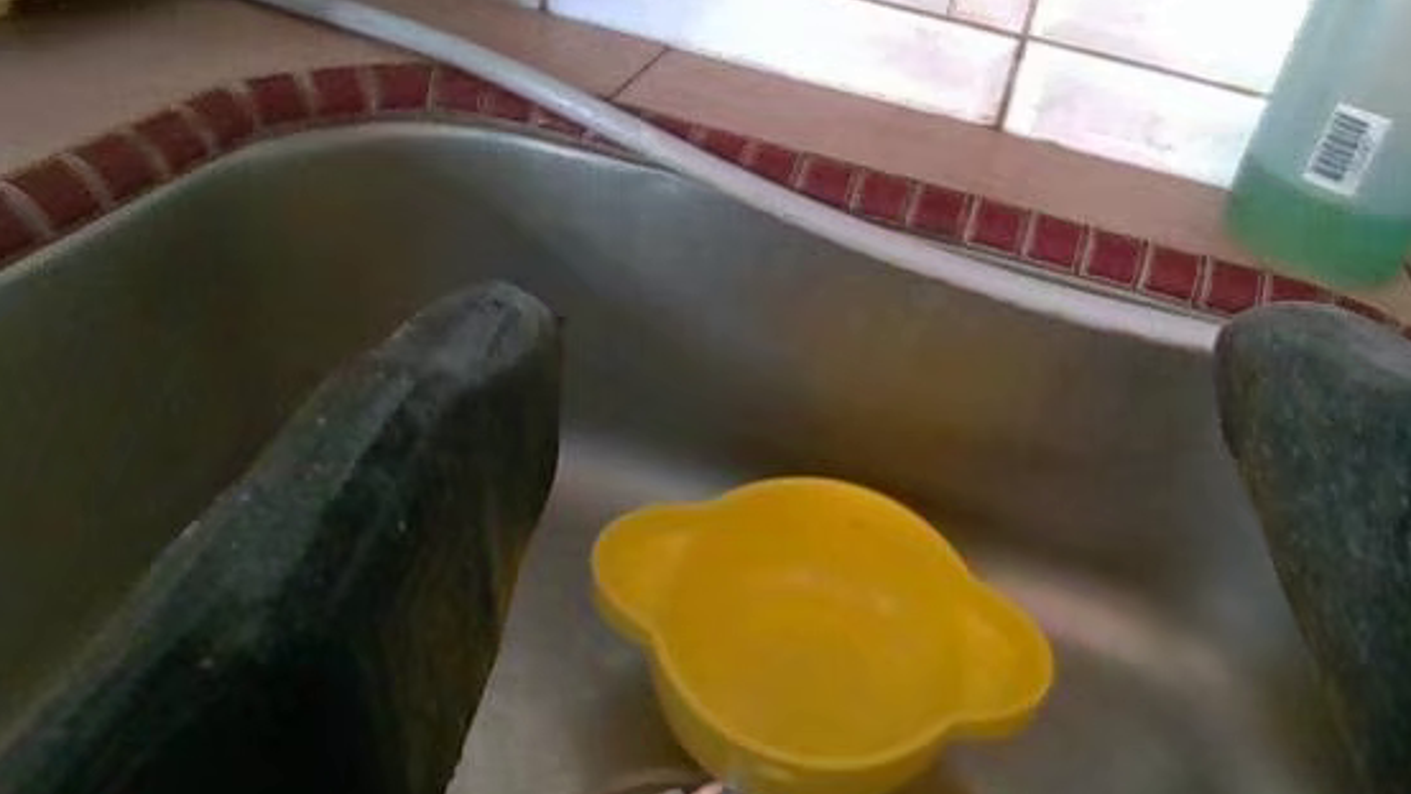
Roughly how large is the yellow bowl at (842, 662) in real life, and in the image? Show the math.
Real span ≈ 10.8 cm
Opposite edges: (752, 484), (905, 784)
Span in pixels = sqrt((905 - 752)^2 + (784 - 484)^2) = 337 px
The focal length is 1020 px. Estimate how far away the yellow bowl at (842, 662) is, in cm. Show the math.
Depth = focal length * real span / span in pixels = 1020 * 10.8 / 337 = 32.7 cm
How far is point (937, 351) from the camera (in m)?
0.339
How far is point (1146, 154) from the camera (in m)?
0.390
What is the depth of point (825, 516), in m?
0.353
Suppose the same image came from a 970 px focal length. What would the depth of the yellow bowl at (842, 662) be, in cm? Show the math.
Depth = focal length * real span / span in pixels = 970 * 10.8 / 337 = 31.1 cm
